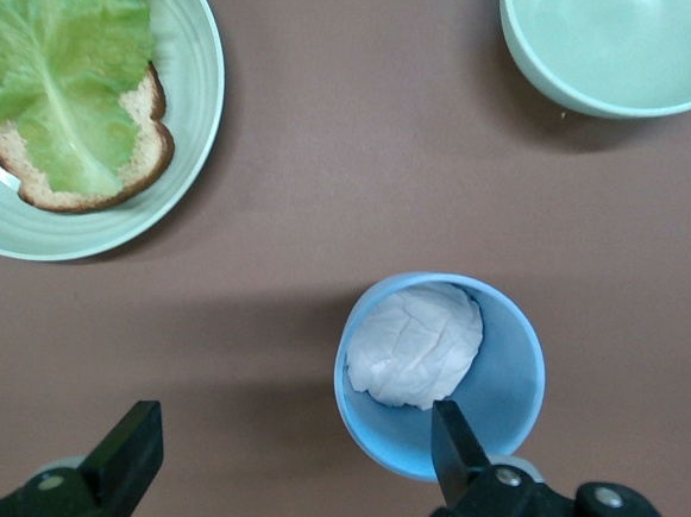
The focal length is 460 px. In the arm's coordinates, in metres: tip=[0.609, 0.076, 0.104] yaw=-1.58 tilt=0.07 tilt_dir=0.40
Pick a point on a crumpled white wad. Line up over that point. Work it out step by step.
Crumpled white wad: at (415, 342)
Where the gripper would land: (316, 335)
Offset right in the picture: about 0.052 m
Offset up in the picture: about 0.006 m
Picture right, in the arm's axes = (cos(yaw), sin(yaw)) = (cos(-1.58), sin(-1.58)) = (-0.009, -1.000)
Picture up, in the arm's axes = (-sin(yaw), cos(yaw)) = (1.000, -0.009)
Move = offset right * picture right + offset up * picture up = 0.052 * (-0.009, -1.000) + 0.006 * (1.000, -0.009) = (0.006, -0.052) m
Target = tip + move = (0.609, 0.076) + (0.006, -0.052) = (0.615, 0.024) m
Distance to move = sqrt(0.006^2 + (-0.052)^2) = 0.052 m
Already lined up (within 0.02 m)? 0.052 >= 0.02, so no
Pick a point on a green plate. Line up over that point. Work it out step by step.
Green plate: at (199, 89)
Where the gripper would land: (316, 335)
Offset right in the picture: about -0.064 m
Offset up in the picture: about 0.147 m
Picture right, in the arm's axes = (cos(yaw), sin(yaw)) = (cos(-1.58), sin(-1.58)) = (-0.009, -1.000)
Picture up, in the arm's axes = (-sin(yaw), cos(yaw)) = (1.000, -0.009)
Move = offset right * picture right + offset up * picture up = -0.064 * (-0.009, -1.000) + 0.147 * (1.000, -0.009) = (0.148, 0.063) m
Target = tip + move = (0.609, 0.076) + (0.148, 0.063) = (0.757, 0.139) m
Distance to move = sqrt(0.148^2 + 0.063^2) = 0.161 m
Already lined up (within 0.02 m)? 0.161 >= 0.02, so no
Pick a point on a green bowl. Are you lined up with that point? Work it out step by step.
Green bowl: at (608, 31)
Where the gripper would land: (316, 335)
Offset right in the picture: about 0.172 m
Offset up in the picture: about 0.174 m
Picture right, in the arm's axes = (cos(yaw), sin(yaw)) = (cos(-1.58), sin(-1.58)) = (-0.009, -1.000)
Picture up, in the arm's axes = (-sin(yaw), cos(yaw)) = (1.000, -0.009)
Move = offset right * picture right + offset up * picture up = 0.172 * (-0.009, -1.000) + 0.174 * (1.000, -0.009) = (0.172, -0.174) m
Target = tip + move = (0.609, 0.076) + (0.172, -0.174) = (0.781, -0.098) m
Distance to move = sqrt(0.172^2 + (-0.174)^2) = 0.245 m
Lined up (within 0.02 m)? 0.245 >= 0.02, so no
